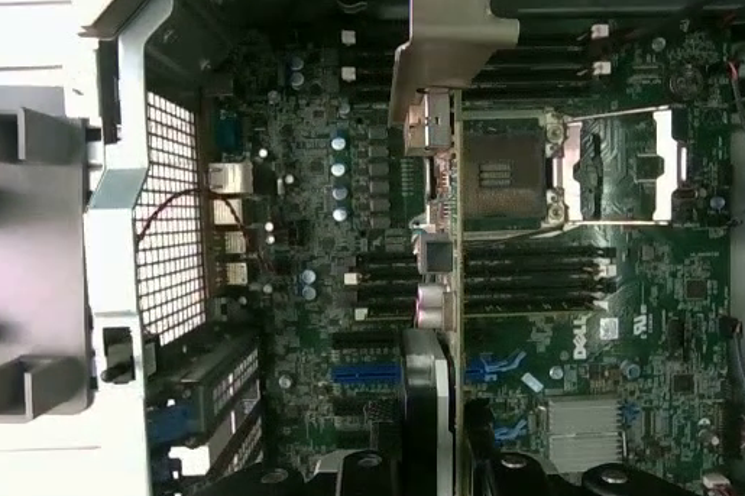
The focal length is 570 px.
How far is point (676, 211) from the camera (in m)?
0.294
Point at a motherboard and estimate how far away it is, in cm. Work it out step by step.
Location: (593, 174)
Opposite edges: (217, 255), (727, 257)
Size in pixels = sqrt((727 - 217)**2 + (257 - 255)**2) = 510 px
True size ~ 30.5 cm
Distance from the camera = focal length * true size / size in pixels = 570 * 30.5 / 510 = 34.1 cm
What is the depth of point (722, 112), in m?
0.339
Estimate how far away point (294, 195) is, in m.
0.340
